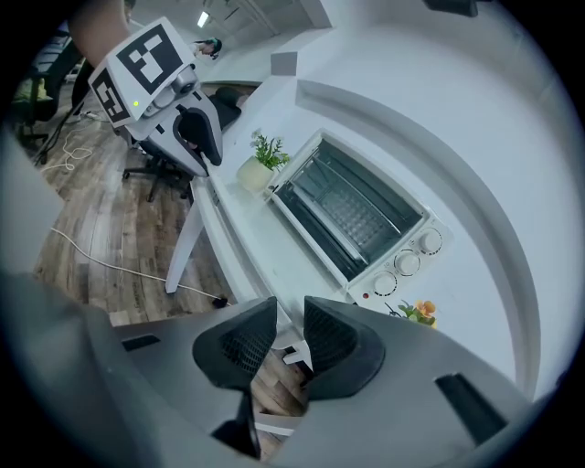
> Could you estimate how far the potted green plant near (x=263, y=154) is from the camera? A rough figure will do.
36 centimeters.
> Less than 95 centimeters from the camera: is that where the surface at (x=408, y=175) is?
Yes.
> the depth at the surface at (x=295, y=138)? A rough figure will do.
89 centimeters.
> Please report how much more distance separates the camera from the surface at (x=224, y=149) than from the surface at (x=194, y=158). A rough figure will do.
86 centimeters.
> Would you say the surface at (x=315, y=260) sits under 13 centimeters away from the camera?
No.
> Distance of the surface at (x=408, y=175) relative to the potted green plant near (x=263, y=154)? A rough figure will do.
71 centimeters.
